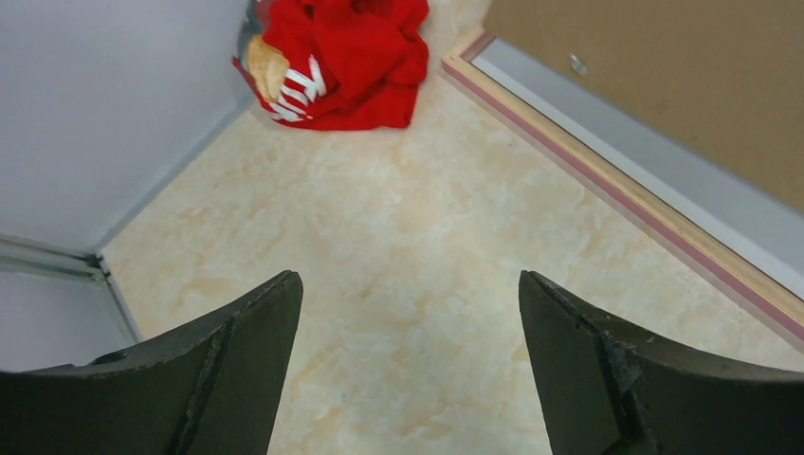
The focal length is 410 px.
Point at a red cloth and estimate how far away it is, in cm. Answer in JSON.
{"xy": [350, 37], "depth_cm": 40.5}
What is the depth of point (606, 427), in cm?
8.3
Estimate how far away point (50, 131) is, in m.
0.444
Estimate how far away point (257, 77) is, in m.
0.469
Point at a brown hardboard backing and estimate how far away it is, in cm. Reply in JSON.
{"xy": [693, 62], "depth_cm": 29.9}
